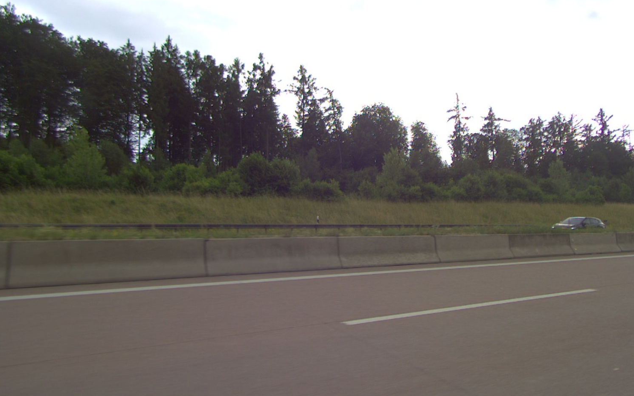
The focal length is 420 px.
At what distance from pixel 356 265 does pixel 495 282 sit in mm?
3485

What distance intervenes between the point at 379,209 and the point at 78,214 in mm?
25895

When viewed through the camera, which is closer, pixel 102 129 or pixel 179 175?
pixel 179 175

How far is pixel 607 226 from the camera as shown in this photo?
18.5 metres

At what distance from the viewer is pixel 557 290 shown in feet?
25.6

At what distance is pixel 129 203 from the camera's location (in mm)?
31541

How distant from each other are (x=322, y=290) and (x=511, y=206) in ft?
167

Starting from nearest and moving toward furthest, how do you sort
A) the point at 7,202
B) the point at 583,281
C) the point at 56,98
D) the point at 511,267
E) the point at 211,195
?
the point at 583,281, the point at 511,267, the point at 7,202, the point at 211,195, the point at 56,98

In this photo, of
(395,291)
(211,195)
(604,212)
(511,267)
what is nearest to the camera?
(395,291)

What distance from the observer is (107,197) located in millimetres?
31674

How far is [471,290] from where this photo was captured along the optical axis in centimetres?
775

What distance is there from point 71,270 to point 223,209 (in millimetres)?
26076

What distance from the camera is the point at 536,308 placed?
636cm

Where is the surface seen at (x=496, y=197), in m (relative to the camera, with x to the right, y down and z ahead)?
(24.81, -0.03, 57.35)

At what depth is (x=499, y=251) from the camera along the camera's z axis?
1406 cm

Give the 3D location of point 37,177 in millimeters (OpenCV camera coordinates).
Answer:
(-20664, -1403, 31808)

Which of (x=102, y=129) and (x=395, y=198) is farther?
(x=102, y=129)

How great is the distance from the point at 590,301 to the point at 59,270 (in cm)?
947

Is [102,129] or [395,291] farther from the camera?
[102,129]

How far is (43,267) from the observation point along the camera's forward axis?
26.1 feet

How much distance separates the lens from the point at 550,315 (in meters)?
5.93

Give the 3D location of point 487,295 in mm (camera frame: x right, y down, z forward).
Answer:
(2989, 1644, 7242)

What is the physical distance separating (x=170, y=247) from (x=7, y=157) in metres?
30.5
